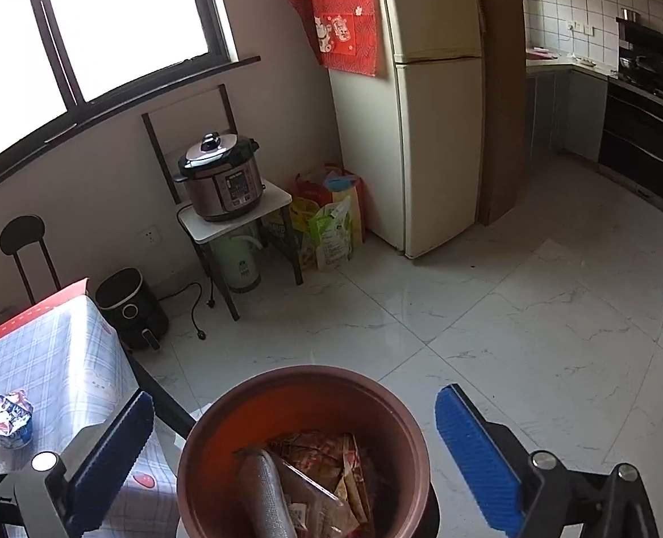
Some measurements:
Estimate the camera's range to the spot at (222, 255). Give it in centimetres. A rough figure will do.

140

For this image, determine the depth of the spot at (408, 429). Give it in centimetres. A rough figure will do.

32

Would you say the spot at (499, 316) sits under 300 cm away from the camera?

Yes

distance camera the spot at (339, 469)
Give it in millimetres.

379

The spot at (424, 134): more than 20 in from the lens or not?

Yes

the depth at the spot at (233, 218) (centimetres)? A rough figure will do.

121

